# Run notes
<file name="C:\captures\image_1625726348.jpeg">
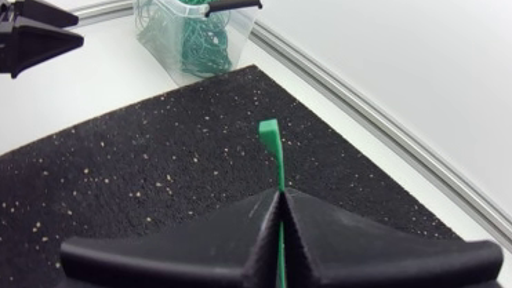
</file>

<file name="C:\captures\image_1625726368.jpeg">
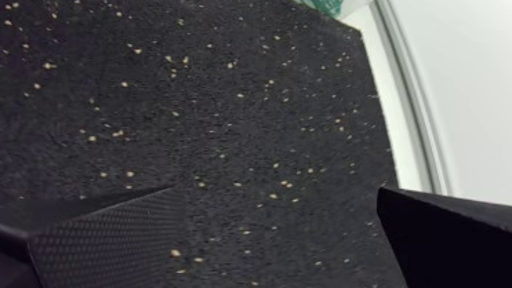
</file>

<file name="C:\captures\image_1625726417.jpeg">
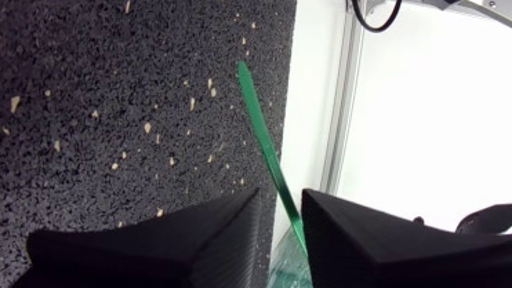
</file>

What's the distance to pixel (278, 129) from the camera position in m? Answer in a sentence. It's roughly 0.338 m from the lens.
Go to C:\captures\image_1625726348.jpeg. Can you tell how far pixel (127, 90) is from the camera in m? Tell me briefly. Estimated at 0.536 m.
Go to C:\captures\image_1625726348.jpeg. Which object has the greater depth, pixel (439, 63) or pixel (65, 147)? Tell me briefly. Pixel (439, 63).
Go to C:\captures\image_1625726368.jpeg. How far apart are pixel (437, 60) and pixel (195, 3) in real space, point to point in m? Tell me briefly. Straight line: 0.437 m.
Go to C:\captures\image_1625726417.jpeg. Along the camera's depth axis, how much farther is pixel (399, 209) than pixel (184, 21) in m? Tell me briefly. by 0.583 m
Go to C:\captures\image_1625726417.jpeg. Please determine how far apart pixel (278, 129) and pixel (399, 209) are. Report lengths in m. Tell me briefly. Somewhere around 0.564 m.
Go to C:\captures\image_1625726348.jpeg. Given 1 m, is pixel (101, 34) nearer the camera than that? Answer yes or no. Yes.
